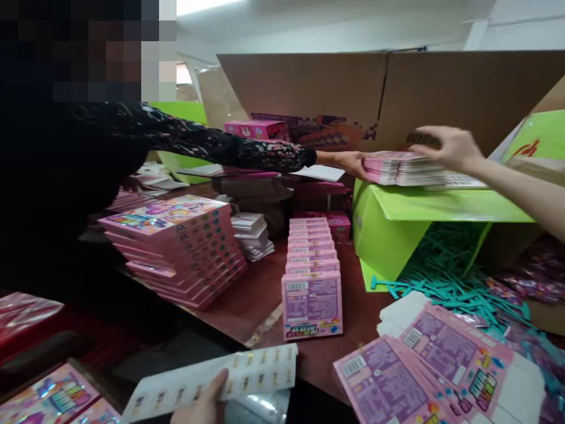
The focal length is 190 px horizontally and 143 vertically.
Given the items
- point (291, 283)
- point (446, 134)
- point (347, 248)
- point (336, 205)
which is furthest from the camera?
point (336, 205)

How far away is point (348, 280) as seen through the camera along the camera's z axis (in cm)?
57.0

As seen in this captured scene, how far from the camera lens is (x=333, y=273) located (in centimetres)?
42.7

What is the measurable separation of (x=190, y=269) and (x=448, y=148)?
0.64 m

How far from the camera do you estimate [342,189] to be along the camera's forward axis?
31.89 inches

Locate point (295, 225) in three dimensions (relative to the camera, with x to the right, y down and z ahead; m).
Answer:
(0.048, 0.059, 0.641)

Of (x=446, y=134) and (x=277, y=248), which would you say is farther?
(x=277, y=248)

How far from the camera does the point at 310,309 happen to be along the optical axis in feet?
1.39

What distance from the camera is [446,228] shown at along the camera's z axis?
0.54 metres

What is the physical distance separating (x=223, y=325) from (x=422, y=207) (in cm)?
61.8

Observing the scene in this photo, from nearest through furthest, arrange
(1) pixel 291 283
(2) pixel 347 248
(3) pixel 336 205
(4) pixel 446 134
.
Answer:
1. (4) pixel 446 134
2. (1) pixel 291 283
3. (2) pixel 347 248
4. (3) pixel 336 205

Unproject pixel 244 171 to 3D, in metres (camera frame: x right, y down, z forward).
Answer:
(-0.105, -0.161, 0.622)

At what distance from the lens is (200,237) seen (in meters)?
0.52

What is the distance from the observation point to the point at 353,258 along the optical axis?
650 mm

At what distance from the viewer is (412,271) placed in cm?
52.7

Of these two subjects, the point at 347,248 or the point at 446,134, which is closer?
the point at 446,134

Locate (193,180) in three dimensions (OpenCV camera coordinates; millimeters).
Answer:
(-642, -325, 1694)

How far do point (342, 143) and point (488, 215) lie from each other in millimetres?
650

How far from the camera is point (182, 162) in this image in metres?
1.54

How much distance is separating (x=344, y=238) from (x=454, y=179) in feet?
1.50

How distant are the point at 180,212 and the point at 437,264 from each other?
76.5cm

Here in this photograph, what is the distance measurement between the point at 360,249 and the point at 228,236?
41.7 cm
